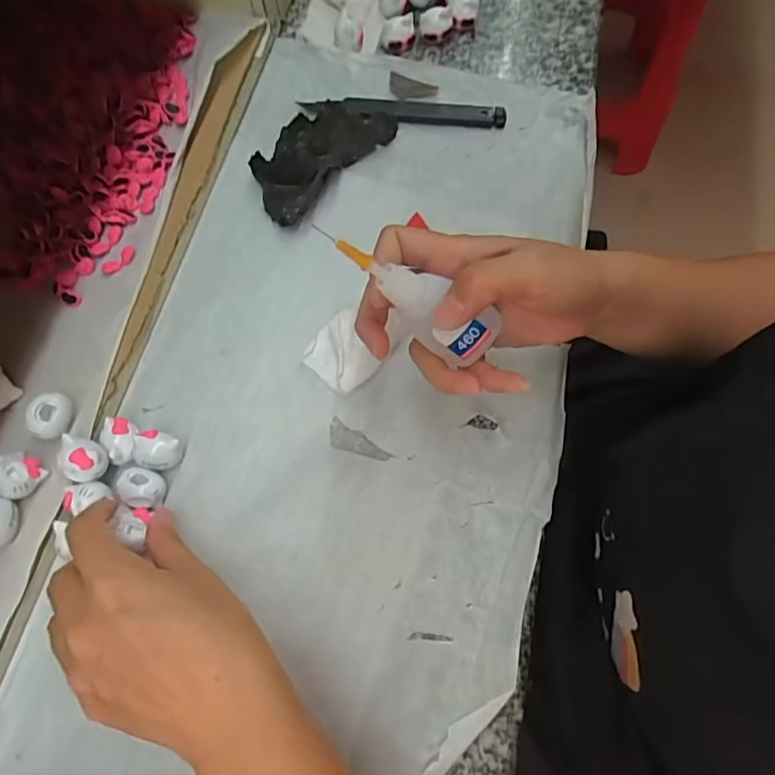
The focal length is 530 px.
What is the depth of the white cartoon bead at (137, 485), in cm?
29.2
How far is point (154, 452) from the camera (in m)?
0.288
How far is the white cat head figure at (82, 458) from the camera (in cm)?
28.1
